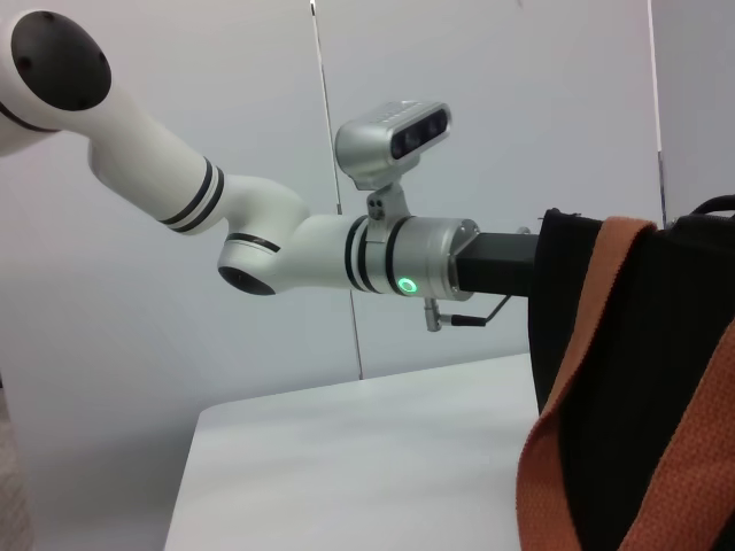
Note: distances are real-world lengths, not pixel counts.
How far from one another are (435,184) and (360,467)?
356mm

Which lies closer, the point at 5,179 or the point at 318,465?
the point at 318,465

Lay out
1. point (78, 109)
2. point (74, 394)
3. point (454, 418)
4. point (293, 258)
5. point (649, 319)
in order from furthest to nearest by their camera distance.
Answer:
1. point (74, 394)
2. point (454, 418)
3. point (293, 258)
4. point (78, 109)
5. point (649, 319)

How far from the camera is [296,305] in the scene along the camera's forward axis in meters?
0.809

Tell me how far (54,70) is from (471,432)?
1.466ft

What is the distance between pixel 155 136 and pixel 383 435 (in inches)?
13.39

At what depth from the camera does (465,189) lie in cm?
81.8

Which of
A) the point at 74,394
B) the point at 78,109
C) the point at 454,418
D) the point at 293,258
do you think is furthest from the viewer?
the point at 74,394

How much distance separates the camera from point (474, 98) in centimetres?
79.9

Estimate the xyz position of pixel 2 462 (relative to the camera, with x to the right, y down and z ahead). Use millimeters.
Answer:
(-1242, 616, 2339)

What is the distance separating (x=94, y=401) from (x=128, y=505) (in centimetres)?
13.2

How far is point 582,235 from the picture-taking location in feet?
1.153

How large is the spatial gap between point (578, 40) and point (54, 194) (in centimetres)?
60.7

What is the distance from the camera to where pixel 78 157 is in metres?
0.741

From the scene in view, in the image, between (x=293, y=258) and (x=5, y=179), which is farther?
(x=5, y=179)

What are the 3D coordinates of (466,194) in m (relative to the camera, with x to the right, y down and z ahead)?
(0.108, -0.098, 0.819)

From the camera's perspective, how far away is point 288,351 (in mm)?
819

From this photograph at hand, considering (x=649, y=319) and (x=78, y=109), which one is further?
(x=78, y=109)

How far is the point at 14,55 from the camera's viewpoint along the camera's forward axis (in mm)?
404

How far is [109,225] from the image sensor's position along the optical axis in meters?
0.758

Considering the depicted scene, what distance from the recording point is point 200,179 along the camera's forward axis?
20.79 inches

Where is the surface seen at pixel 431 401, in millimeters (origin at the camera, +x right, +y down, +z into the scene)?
(59, 132, 742)

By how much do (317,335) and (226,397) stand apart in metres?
0.127
